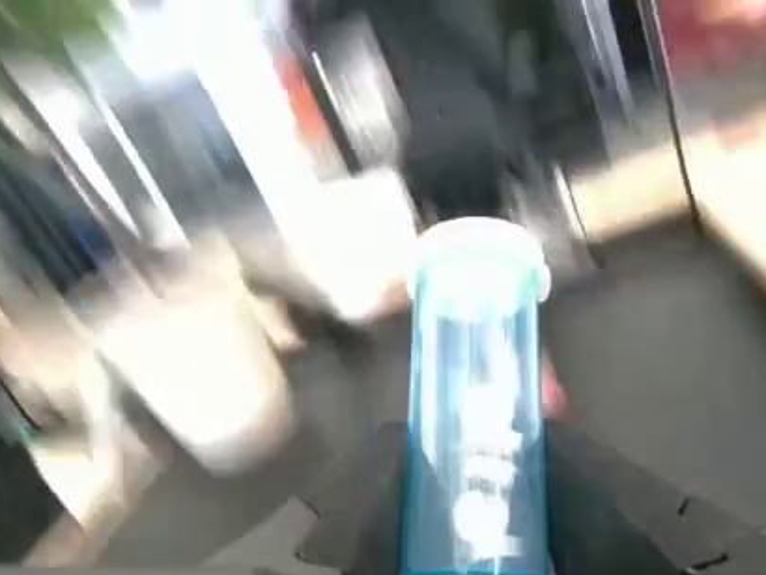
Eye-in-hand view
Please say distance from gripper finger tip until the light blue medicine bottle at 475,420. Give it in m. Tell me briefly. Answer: 0.018m from the fingertips.
